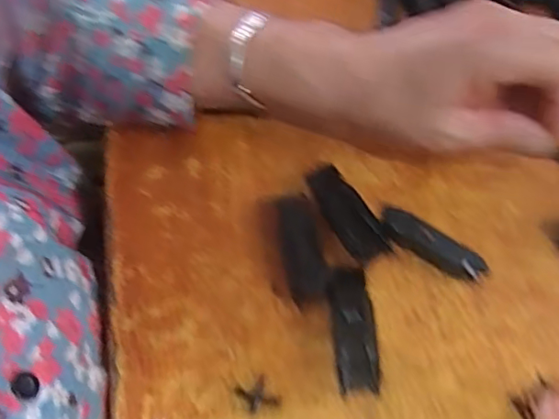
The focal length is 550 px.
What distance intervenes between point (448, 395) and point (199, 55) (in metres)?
0.22

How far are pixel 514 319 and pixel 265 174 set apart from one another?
0.17m

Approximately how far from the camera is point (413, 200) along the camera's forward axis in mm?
329

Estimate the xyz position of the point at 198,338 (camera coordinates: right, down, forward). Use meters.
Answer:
(-0.043, 0.069, 0.300)

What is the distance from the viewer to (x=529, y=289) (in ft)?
0.98

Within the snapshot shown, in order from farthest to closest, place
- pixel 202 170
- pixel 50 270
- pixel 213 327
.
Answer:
pixel 202 170 > pixel 213 327 > pixel 50 270

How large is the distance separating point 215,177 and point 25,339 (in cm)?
14.0

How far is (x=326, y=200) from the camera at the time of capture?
1.056 feet

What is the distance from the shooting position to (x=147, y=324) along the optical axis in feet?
1.00

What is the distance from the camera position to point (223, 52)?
0.987ft

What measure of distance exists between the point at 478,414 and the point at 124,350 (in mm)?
187

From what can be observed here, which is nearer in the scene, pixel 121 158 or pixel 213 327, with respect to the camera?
pixel 213 327

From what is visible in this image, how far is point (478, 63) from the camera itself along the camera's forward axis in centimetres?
25.1

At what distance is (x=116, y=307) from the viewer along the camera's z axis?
31.0cm

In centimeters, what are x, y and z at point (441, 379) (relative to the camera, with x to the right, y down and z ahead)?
(8.5, 8.9, 28.3)

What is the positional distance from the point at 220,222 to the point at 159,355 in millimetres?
81

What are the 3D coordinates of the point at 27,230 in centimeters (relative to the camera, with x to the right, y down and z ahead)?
(-11.6, 1.0, 26.5)

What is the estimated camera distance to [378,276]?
1.006 ft

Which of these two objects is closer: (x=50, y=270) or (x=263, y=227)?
(x=50, y=270)

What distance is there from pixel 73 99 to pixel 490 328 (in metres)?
0.27

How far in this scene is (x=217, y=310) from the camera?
30.6 centimetres

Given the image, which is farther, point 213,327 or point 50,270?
point 213,327

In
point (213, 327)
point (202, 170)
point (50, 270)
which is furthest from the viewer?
point (202, 170)
